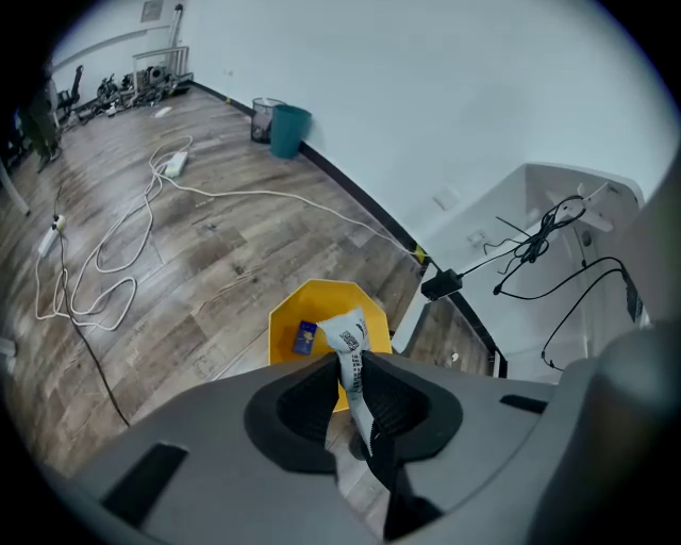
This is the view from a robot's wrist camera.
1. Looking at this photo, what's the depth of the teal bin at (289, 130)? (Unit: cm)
The teal bin at (289, 130) has a depth from the camera of 76.2 cm.
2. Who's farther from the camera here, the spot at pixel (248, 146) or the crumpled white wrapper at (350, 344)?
Checking the spot at pixel (248, 146) against the crumpled white wrapper at (350, 344), the farther from the camera turns out to be the spot at pixel (248, 146).
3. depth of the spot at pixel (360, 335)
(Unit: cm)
The distance between the lens and the spot at pixel (360, 335) is 10.7 cm.
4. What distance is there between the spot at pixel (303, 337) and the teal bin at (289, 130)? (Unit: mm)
Straight-line distance, the spot at pixel (303, 337) to the teal bin at (289, 130): 1118 mm.
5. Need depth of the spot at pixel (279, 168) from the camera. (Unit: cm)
The spot at pixel (279, 168) lies at roughly 86.0 cm from the camera.
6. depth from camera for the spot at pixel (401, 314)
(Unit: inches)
The spot at pixel (401, 314) sits 29.4 in from the camera.
